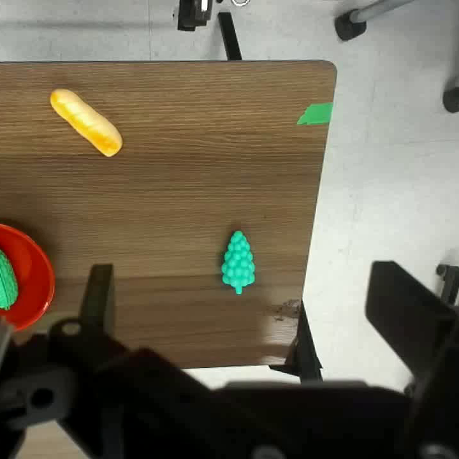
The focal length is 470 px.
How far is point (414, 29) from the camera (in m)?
1.241
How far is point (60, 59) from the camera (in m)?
1.171
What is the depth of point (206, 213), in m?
0.616
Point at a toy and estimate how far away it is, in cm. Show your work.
Pixel: (237, 266)
Opposite edges: (238, 231), (238, 294)
Span in the image = 294 - 231 = 63 px
Physical span ≈ 8.6 cm
Depth = focal length · physical span / span in the image = 470 · 8.6 / 63 = 64.2 cm
